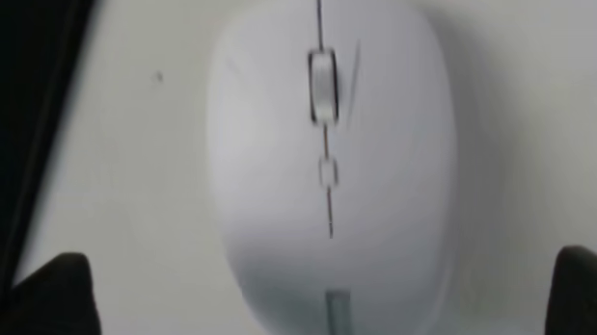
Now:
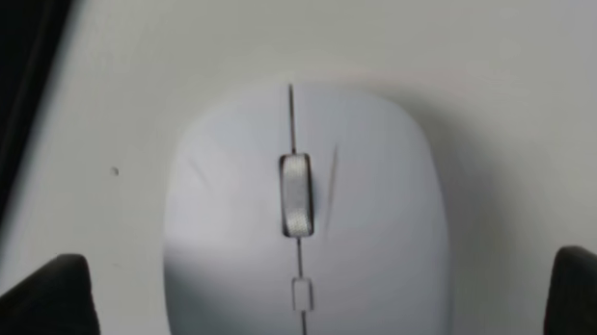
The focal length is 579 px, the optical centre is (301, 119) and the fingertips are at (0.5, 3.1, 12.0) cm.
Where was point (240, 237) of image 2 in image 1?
[271, 123]
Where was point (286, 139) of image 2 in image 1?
[314, 36]
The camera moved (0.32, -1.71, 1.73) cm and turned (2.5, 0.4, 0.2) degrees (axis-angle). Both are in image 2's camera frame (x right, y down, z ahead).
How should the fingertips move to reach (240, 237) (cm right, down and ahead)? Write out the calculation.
In image 1: (271, 123)
Lens distortion: small
With the camera's turn undone = (271, 123) rotated by (-2.5, -0.4, -0.2) degrees = (267, 148)
Parallax in y = 148 − 237 = -89 px
Pixels from centre = 148 − 119 = 29 px
Depth = (focal length × move down − pixels from centre × move ahead) ÷ parallax = (579 × (-1.71) − 29 × 1.73) ÷ (-89) = (-990.09 − 50.17) ÷ (-89) = -1040.26 ÷ (-89) = 11.7 cm
Right of the camera = (x − centre x) × depth ÷ focal length = (240 − 301) × 11.7 ÷ 579 = -1.2 cm
Down from the camera = (y − centre y) × depth ÷ focal length = (237 − 119) × 11.7 ÷ 579 = 2.4 cm
From the fingertips = (right, down, depth) − fingertips = (-1.2, 2.4, 11.7) − (0.5, 3.1, 12.0) = (-1.7, -0.7, -0.3) cm
Between the fingers? yes
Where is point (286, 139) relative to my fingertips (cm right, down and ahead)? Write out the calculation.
In image 1: (314, 36)
Lens distortion: small
With the camera's turn undone = (314, 36) rotated by (-2.5, -0.4, -0.2) degrees = (310, 62)
Parallax in y = 62 − 139 = -77 px
Pixels from centre = 62 − 119 = -57 px
Depth = (focal length × move down − pixels from centre × move ahead) ÷ parallax = (579 × (-1.71) − (-57) × 1.73) ÷ (-77) = (-990.09 − (-98.61)) ÷ (-77) = -891.48 ÷ (-77) = 11.6 cm
Right of the camera = (x − centre x) × depth ÷ focal length = (286 − 301) × 11.6 ÷ 579 = -0.3 cm
Down from the camera = (y − centre y) × depth ÷ focal length = (139 − 119) × 11.6 ÷ 579 = 0.4 cm
From the fingertips = (right, down, depth) − fingertips = (-0.3, 0.4, 11.6) − (0.5, 3.1, 12.0) = (-0.8, -2.7, -0.4) cm
Between the fingers? no
